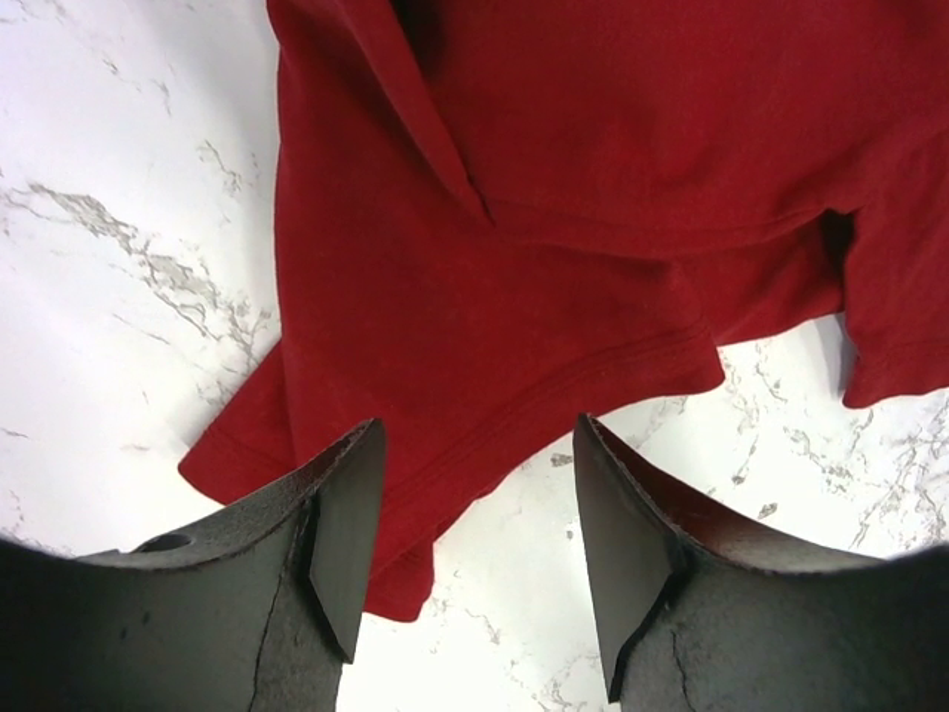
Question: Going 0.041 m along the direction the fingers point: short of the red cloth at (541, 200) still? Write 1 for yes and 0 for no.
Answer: 1

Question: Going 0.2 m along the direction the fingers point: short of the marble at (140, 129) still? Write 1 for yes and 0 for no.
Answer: 0

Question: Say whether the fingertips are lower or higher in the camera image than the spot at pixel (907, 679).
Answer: The fingertips are higher in the camera image.

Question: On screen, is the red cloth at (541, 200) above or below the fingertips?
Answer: In the picture, the red cloth at (541, 200) is above the fingertips.

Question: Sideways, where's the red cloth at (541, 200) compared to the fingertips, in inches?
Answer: 0.7 in to the right, approximately.

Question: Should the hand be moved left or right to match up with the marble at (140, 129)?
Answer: Should be left.

